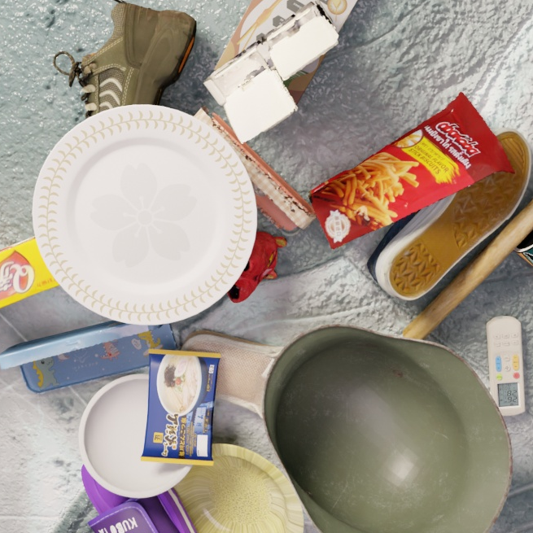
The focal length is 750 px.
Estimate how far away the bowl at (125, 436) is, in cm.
93.1
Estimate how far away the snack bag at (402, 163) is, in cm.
82.4
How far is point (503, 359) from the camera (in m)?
0.90
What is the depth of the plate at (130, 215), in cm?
81.3
